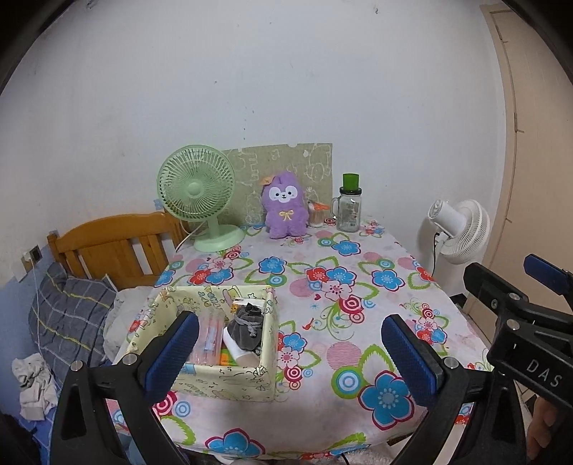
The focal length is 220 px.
Query: Judging sizes from this photo as if everything were the same distance away, would you underestimate or overestimate the size of the grey pouch relative to the purple plush toy?
1: underestimate
2: overestimate
Result: 2
Query: Poking the white floor fan so it drifts toward the grey pouch: left or right side, as the camera sees it?
1: left
2: right
Result: 2
Query: Picture a shutter sliding up over the image from the bottom. Which gets covered first: the grey pouch or the purple plush toy?
1: the grey pouch
2: the purple plush toy
Result: 1
Query: Would it be false to say the grey pouch is to the left of the white floor fan from the camera's view?
1: yes
2: no
Result: 2
Query: If you rotated this photo by 180 degrees, would the purple plush toy be the higher of the two, compared with the grey pouch?
1: yes
2: no
Result: 2
